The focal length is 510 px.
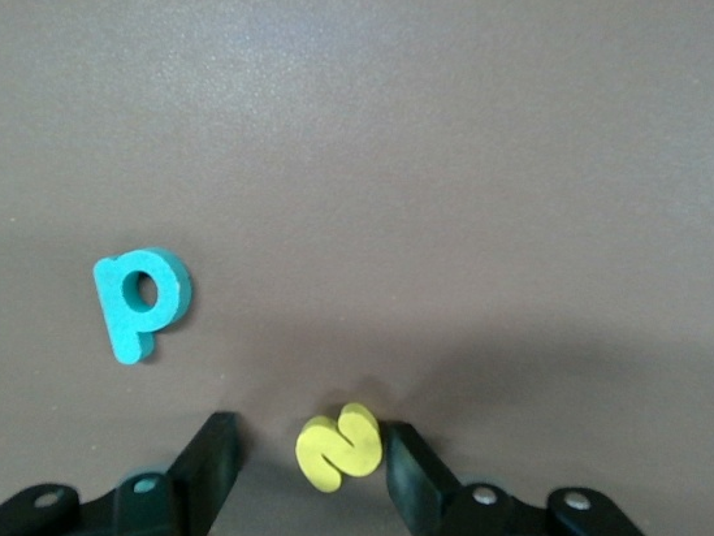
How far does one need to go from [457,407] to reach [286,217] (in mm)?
75

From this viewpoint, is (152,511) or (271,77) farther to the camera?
(271,77)

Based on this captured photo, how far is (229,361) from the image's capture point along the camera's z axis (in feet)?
0.501

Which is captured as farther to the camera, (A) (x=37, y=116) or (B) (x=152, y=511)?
(A) (x=37, y=116)

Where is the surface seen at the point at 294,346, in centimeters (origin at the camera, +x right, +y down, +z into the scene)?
(-1.9, 2.3, 15.1)

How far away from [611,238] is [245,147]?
0.353 ft

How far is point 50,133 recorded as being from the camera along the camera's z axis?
0.490 feet

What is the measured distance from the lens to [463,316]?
14.6 centimetres

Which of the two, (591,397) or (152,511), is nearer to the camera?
(152,511)

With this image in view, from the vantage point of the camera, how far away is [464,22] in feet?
0.453

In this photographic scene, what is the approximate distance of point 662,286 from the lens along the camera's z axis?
141mm

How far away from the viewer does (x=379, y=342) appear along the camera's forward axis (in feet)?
0.488

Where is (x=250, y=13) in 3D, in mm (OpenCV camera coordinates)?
(-31, -73, 142)

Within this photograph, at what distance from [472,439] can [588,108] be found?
0.327ft

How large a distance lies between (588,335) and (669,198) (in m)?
0.044

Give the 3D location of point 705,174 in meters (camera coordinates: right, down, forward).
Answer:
(0.096, -0.026, 0.137)

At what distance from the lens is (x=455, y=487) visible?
116 millimetres

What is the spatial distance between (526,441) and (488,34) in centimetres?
11.7

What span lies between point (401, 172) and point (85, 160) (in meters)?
0.095

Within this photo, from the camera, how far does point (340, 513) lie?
0.155 m

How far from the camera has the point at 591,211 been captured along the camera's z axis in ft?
0.462
